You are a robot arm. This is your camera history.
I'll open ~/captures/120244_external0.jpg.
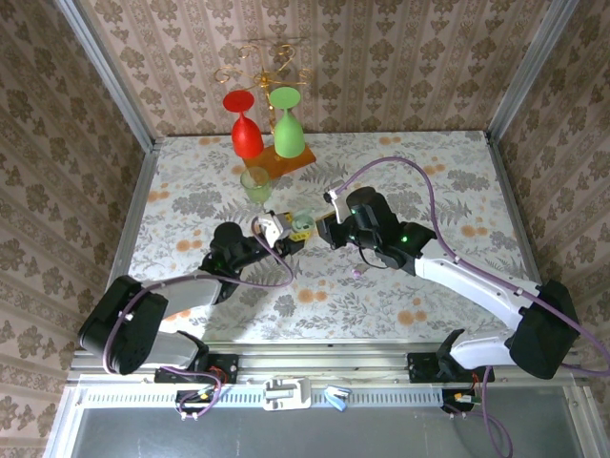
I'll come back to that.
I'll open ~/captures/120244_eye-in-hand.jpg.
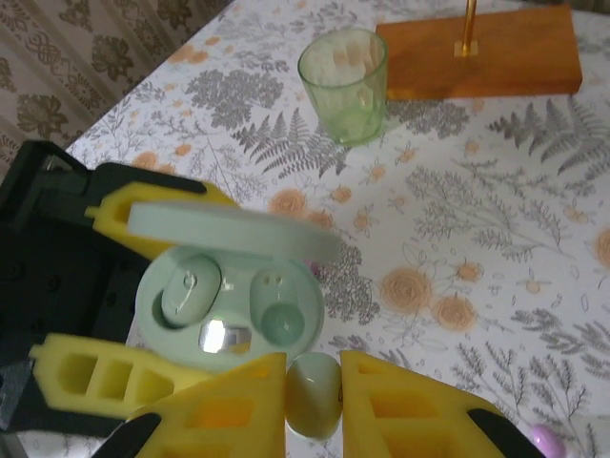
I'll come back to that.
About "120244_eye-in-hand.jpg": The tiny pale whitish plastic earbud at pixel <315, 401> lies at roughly 85 millimetres from the camera.
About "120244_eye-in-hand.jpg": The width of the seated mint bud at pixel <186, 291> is 15 millimetres.
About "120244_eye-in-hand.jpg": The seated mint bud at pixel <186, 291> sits 113 millimetres from the camera.
